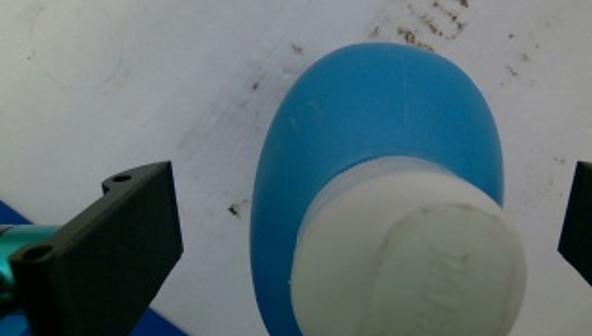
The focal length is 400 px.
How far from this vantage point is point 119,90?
23.9cm

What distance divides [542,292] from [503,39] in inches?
6.55

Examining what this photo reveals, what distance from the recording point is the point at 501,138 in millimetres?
233

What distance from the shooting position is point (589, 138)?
230mm

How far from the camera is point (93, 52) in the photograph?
0.236 m

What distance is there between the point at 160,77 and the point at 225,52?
0.130 feet

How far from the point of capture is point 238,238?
10.03 inches

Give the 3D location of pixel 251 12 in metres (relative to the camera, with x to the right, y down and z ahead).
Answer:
(-0.024, -0.086, 0.226)

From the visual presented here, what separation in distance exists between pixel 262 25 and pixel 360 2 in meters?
0.056

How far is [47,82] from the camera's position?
24.1cm

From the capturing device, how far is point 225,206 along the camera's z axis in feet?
0.824

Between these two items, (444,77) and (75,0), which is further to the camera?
(75,0)

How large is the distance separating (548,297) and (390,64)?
0.256m

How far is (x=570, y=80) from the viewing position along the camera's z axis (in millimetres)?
223

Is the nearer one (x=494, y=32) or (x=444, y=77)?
(x=444, y=77)

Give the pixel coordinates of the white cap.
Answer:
(409, 283)

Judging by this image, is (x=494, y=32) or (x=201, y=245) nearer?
(x=494, y=32)

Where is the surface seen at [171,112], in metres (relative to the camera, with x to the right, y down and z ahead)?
(-0.071, -0.032, 0.240)
